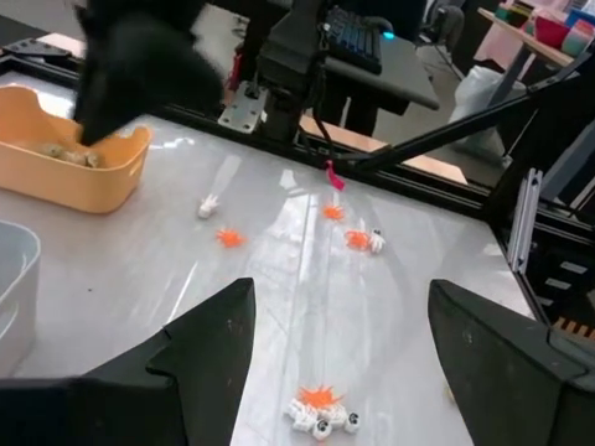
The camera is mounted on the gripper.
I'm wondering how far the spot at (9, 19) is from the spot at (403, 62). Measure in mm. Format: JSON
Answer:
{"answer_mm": 2795}
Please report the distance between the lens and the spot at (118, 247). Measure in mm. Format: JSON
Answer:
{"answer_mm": 363}
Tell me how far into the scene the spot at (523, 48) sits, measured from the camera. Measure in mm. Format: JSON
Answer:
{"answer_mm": 2747}
